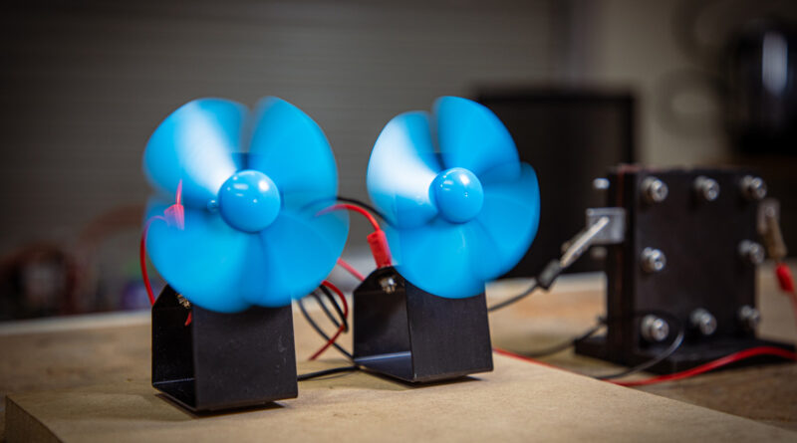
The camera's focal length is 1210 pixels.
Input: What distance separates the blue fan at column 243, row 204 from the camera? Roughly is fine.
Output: 43 cm.
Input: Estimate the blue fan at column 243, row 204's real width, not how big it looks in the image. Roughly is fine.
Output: 8 cm.
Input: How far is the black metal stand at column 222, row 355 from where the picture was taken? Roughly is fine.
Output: 44 cm.
